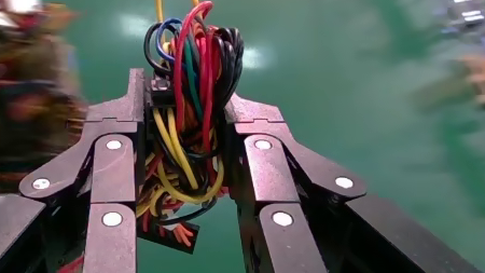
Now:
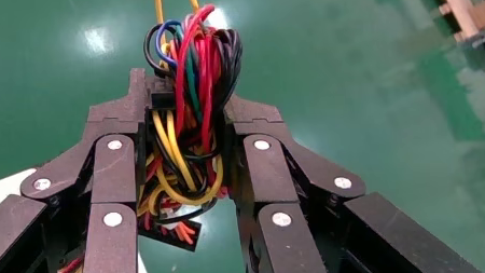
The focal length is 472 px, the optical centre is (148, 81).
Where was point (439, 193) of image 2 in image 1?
out of view
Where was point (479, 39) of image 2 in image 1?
out of view
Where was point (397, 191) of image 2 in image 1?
out of view
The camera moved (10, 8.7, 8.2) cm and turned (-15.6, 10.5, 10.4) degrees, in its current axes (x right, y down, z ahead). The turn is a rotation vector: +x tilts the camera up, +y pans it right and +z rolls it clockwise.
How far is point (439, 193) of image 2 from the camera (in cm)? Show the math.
In image 1: out of view, so can't triangulate
Depth ≈ 343.2 cm
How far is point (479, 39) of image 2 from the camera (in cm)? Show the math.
In image 1: out of view, so can't triangulate
Depth ≈ 559.2 cm
